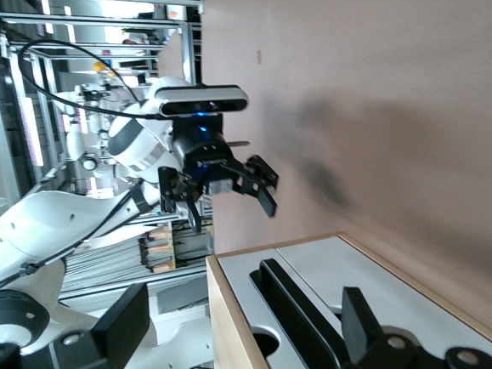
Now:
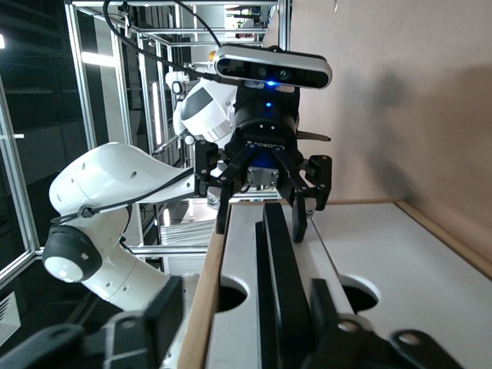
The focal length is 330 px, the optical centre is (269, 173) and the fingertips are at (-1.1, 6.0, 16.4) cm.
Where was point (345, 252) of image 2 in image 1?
[323, 286]
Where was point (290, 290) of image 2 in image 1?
[319, 321]
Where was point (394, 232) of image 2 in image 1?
[346, 261]
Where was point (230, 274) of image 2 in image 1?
[256, 322]
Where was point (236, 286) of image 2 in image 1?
[265, 332]
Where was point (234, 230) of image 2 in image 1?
[235, 284]
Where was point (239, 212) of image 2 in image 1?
[228, 265]
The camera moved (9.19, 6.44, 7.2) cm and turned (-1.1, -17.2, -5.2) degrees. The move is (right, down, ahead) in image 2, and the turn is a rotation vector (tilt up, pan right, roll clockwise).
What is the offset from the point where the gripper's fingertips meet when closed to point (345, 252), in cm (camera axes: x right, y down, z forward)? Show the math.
Match in image 1: (323, 286)
Lens distortion: small
With the camera's turn undone = (323, 286) rotated by (1.1, 17.2, 5.2) degrees = (421, 299)
Disparity in x = 421 - 345 = 76 px
Pixels from centre = 421 - 269 = 152 px
Depth = (focal length * move right - pixels from centre * move ahead) / disparity = (330 * 9.19 - 152 * 7.2) / 76 = (3032.7 - 1094.4) / 76 = 1938.3 / 76 = 25.5 cm
Right of the camera = (x - centre x) * depth / focal length = (345 - 269) * 25.5 / 330 = 5.9 cm
Down from the camera = (y - centre y) * depth / focal length = (252 - 173) * 25.5 / 330 = 6.1 cm
From the fingertips = (right, down, depth) - fingertips = (5.9, 6.1, 25.5) - (-1.1, 6.0, 16.4) = (7.0, 0.1, 9.1) cm
Between the fingers? no
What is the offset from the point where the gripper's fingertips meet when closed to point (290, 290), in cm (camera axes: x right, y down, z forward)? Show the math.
Match in image 1: (319, 321)
Lens distortion: small
With the camera's turn undone = (319, 321) rotated by (1.1, 17.2, 5.2) degrees = (412, 335)
Disparity in x = 412 - 290 = 122 px
Pixels from centre = 412 - 269 = 143 px
Depth = (focal length * move right - pixels from centre * move ahead) / disparity = (330 * 9.19 - 143 * 7.2) / 122 = (3032.7 - 1029.6) / 122 = 2003.1 / 122 = 16.4 cm
Right of the camera = (x - centre x) * depth / focal length = (290 - 269) * 16.4 / 330 = 1.0 cm
Down from the camera = (y - centre y) * depth / focal length = (290 - 173) * 16.4 / 330 = 5.8 cm
From the fingertips = (right, down, depth) - fingertips = (1.0, 5.8, 16.4) - (-1.1, 6.0, 16.4) = (2.1, -0.2, 0.0) cm
Between the fingers? maybe
